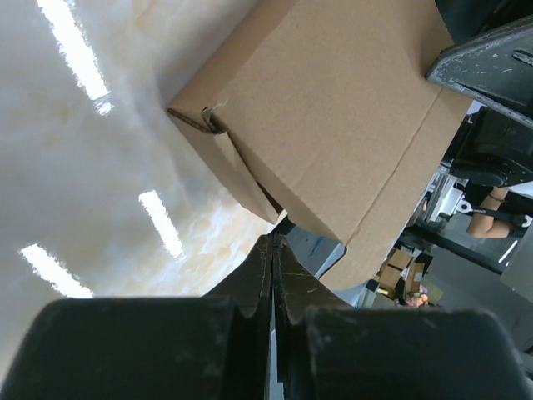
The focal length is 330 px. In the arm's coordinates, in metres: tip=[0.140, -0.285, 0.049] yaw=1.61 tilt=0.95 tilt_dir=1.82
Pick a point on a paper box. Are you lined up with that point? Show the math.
Paper box: pixel (333, 109)
Going straight down, the gripper lands at: (209, 208)
Offset right in the picture: about 0.031 m
Offset up in the picture: about 0.056 m
Picture right, in the arm's axes = (cos(yaw), sin(yaw)) = (cos(1.61), sin(1.61)) = (-0.039, 0.999)
Picture up, in the arm's axes = (-sin(yaw), cos(yaw)) = (-0.999, -0.039)
Move = offset right * picture right + offset up * picture up = 0.031 * (-0.039, 0.999) + 0.056 * (-0.999, -0.039) = (-0.057, 0.029) m
Target = tip + move = (0.140, -0.285) + (-0.057, 0.029) = (0.083, -0.256) m
Distance to move = sqrt((-0.057)^2 + 0.029^2) = 0.064 m
Lined up (within 0.02 m)? 0.064 >= 0.02, so no
